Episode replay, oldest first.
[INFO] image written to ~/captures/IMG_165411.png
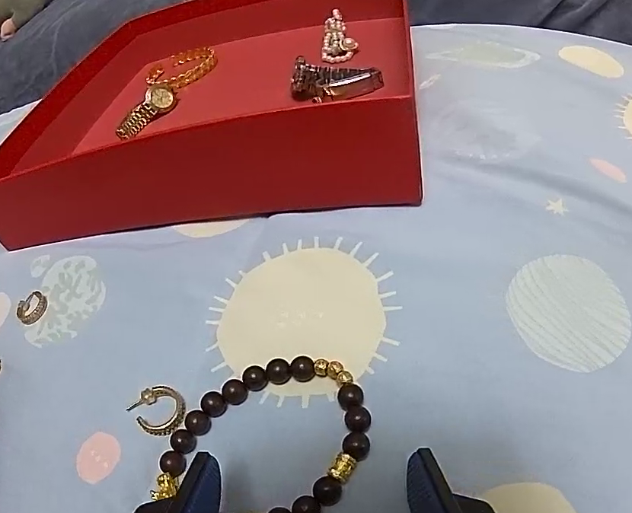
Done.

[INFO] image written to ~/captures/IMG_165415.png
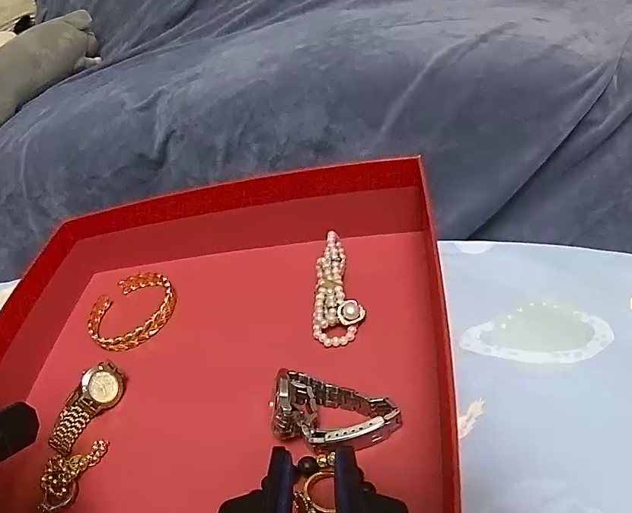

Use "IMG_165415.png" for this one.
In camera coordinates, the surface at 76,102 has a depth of 31.3in.
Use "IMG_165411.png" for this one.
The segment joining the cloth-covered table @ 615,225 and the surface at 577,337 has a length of 2.4in.
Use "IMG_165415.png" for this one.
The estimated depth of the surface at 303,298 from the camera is 9.8in.
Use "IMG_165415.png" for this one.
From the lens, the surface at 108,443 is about 7.9in away.
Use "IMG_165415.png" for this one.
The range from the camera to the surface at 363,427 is 6.6in.
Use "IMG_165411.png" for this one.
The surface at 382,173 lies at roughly 7.0in from the camera.
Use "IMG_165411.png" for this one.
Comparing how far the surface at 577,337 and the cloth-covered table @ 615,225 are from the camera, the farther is the cloth-covered table @ 615,225.
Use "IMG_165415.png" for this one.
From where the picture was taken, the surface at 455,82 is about 23.1in away.
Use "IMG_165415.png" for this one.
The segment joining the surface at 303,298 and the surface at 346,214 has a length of 2.2in.
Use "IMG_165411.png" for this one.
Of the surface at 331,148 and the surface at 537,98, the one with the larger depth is the surface at 537,98.
